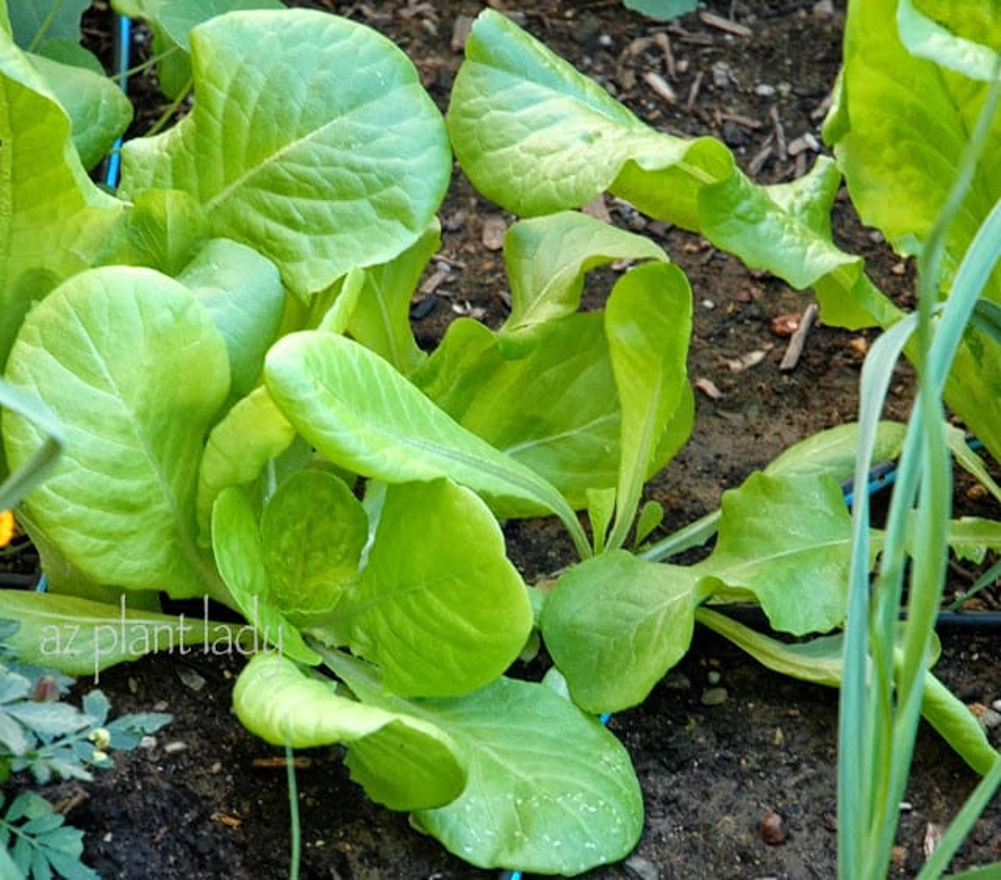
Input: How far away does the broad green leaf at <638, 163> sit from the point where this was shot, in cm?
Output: From the viewpoint of this photo, the broad green leaf at <638, 163> is 76.5 centimetres away.
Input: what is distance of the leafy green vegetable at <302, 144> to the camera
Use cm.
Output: From the lens, the leafy green vegetable at <302, 144> is about 78.8 centimetres away.
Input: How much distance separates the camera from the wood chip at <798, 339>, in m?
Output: In this image, the depth of the wood chip at <798, 339> is roughly 0.920 metres.
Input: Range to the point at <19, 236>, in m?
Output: From where the picture was taken, the point at <19, 236> is about 0.767 metres away.
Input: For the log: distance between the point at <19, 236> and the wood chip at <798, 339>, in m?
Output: The direct distance between the point at <19, 236> and the wood chip at <798, 339> works out to 0.305 metres.
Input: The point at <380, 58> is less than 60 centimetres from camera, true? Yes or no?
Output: No
